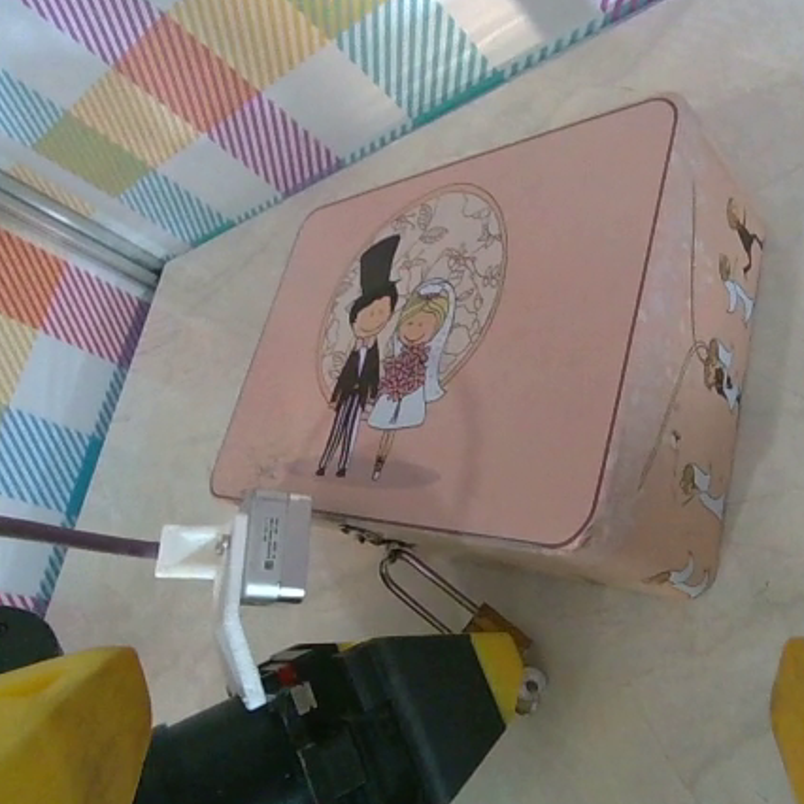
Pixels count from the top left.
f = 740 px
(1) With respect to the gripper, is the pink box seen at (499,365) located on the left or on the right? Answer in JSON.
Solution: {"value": "right"}
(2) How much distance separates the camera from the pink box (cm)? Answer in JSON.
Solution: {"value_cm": 28.0}
